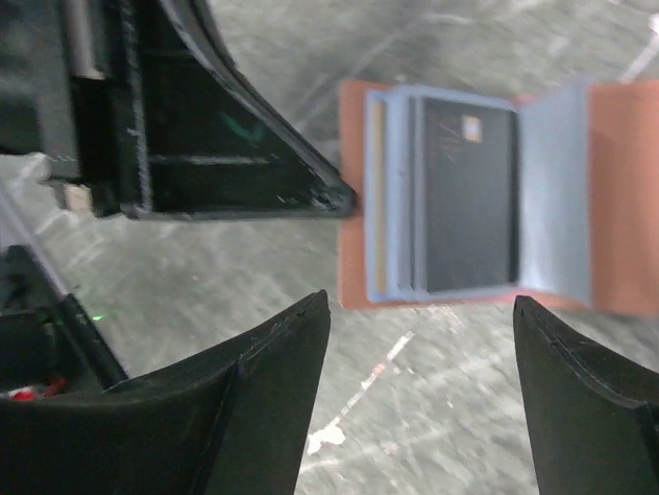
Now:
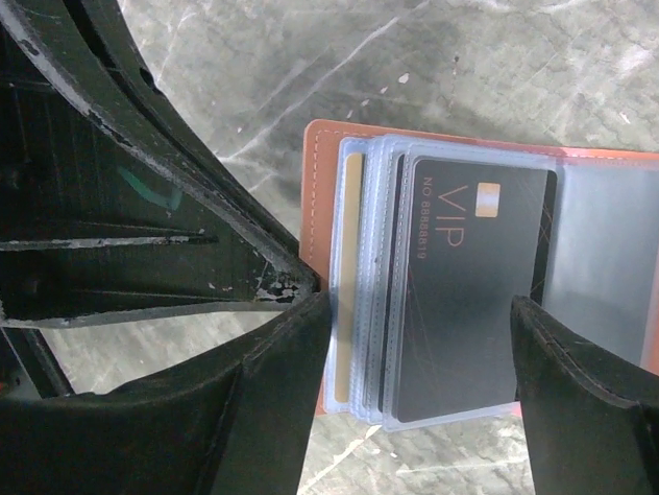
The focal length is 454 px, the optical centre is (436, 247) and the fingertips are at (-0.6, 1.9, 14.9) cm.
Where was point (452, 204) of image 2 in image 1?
[448, 130]
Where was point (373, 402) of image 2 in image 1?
[407, 283]
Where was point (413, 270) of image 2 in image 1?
[428, 178]
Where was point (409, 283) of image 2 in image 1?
[426, 187]
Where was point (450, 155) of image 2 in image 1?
[444, 96]
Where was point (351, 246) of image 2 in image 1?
[379, 165]
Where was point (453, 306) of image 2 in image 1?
[458, 205]
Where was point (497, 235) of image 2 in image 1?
[483, 156]
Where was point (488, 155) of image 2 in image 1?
[469, 98]
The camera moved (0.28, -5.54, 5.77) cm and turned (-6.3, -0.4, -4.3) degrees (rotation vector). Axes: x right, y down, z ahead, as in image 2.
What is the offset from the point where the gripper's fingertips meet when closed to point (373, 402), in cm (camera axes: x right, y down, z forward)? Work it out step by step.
Same point in image 1: (407, 283)
Lens distortion: small
Without the rotation = (407, 283) rotated by (6.3, 0.4, 4.3) degrees = (410, 231)
Shift in y = 231 - 402 = -171 px
Pixels from centre = 231 - 247 = -16 px
Depth = (focal length * move down - pixels from centre * move ahead) / shift = (454 * (-5.54) - (-16) * 5.77) / (-171) = (-2515.16 - (-92.32)) / (-171) = -2422.84 / (-171) = 14.2 cm
Right of the camera = (x - centre x) * depth / focal length = (373 - 436) * 14.2 / 454 = -2.0 cm
Down from the camera = (y - centre y) * depth / focal length = (402 - 247) * 14.2 / 454 = 4.8 cm
Offset = (right, down, depth) - fingertips = (-2.0, 4.8, 14.2) - (-0.6, 1.9, 14.9) = (-1.4, 2.9, -0.7) cm
Between the fingers? maybe
